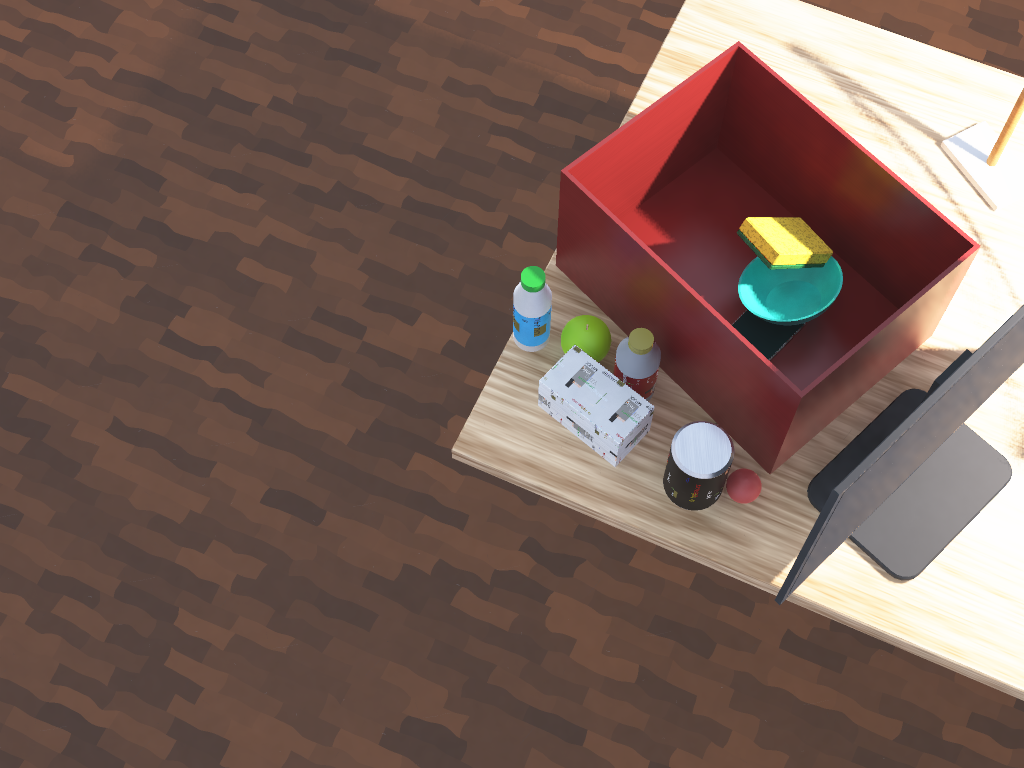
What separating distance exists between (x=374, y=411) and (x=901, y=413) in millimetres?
1238

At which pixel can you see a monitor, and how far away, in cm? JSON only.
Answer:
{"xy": [932, 488], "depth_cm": 179.0}

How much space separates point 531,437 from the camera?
183.1 centimetres

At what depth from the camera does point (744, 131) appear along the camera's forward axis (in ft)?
6.37

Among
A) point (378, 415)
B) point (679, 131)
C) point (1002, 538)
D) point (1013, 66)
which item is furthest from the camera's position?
point (1013, 66)

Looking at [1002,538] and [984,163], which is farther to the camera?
[984,163]

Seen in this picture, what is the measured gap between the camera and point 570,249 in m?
1.87

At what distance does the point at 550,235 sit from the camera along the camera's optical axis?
9.821ft

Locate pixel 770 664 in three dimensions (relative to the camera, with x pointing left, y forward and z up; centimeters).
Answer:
(-46.1, 259.6, -50.0)

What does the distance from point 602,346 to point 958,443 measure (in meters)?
0.46

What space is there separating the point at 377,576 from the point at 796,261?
1153 mm

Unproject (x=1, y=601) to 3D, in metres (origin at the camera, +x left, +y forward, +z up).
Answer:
(0.927, 2.646, -0.395)

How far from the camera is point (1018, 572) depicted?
1.75m

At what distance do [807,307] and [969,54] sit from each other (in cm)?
159.4

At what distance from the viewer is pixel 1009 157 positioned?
2.00 meters

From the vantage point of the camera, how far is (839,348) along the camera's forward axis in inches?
74.18

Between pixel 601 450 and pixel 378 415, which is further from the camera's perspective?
pixel 378 415

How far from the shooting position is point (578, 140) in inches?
122.00

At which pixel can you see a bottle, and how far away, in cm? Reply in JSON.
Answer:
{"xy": [638, 362], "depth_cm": 175.9}
